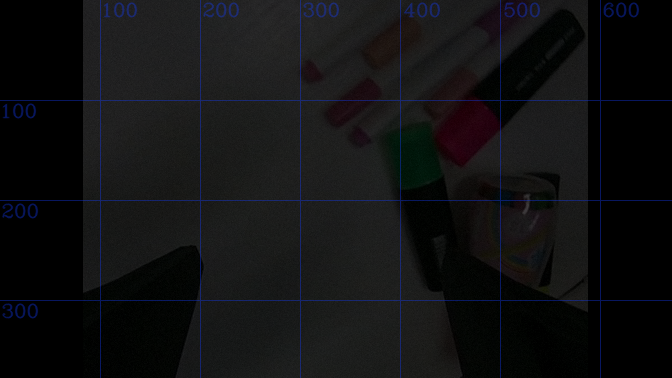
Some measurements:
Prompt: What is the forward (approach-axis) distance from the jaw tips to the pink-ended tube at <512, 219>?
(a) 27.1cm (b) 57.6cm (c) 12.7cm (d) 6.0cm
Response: (d)

